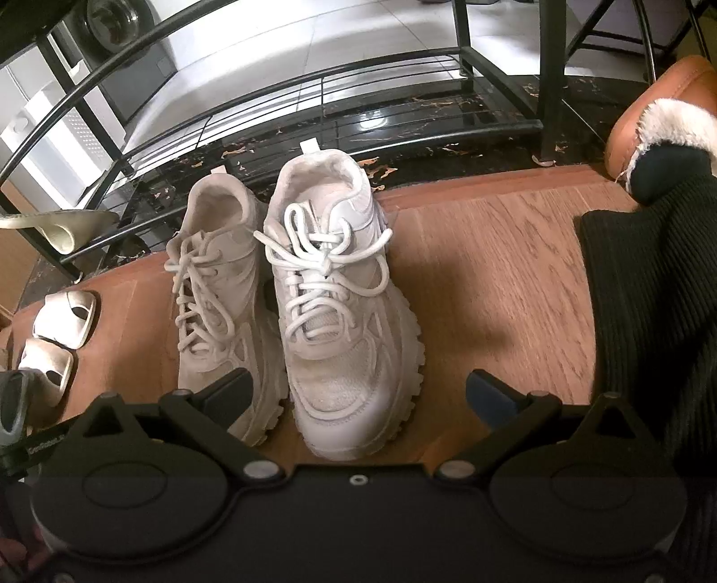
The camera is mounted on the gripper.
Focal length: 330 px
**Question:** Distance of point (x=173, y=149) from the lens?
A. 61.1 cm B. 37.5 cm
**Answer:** A.

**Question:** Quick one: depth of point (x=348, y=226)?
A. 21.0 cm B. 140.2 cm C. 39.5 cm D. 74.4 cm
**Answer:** A.

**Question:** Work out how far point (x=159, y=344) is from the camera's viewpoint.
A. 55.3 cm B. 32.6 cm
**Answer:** B.

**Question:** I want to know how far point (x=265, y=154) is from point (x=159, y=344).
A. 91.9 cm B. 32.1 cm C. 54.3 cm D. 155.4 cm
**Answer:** B.

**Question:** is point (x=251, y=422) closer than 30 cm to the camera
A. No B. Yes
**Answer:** B.

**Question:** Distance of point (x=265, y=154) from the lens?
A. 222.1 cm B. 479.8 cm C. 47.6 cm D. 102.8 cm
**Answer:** C.

